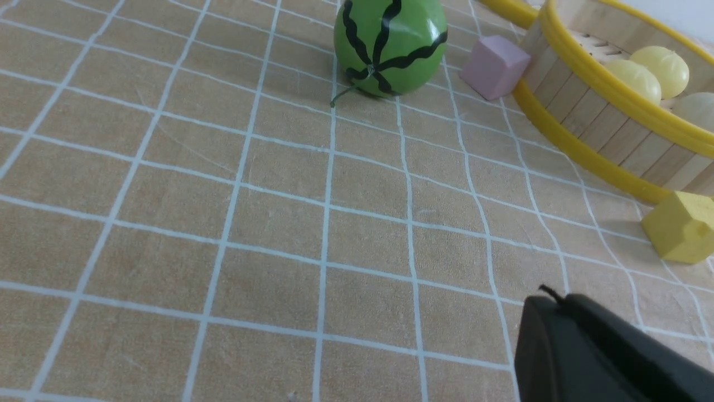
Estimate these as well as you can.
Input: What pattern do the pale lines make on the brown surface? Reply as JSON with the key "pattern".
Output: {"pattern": "grid"}
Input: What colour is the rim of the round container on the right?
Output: The rim of the container is yellow.
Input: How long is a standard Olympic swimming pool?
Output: A standard Olympic swimming pool is 50 metres long.
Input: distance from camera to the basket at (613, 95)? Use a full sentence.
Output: The camera sees the basket at (613, 95) at a depth of 361 mm.
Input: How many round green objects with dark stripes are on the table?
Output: Just one.
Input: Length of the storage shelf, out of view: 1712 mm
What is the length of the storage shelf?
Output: The storage shelf is 1712 mm long.
